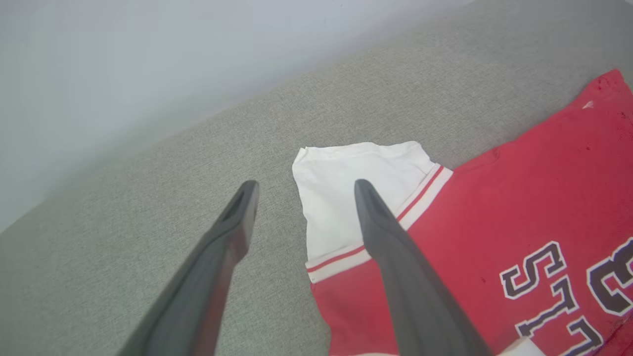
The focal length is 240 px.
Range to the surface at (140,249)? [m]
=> About 0.248 m from the camera.
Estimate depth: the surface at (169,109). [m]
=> It's about 0.453 m away.
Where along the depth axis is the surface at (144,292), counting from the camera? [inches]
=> Close to 9.0 in.
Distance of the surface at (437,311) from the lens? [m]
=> 0.056 m.
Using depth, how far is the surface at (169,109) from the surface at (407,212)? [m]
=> Around 0.455 m.
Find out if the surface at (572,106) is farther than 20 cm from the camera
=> yes
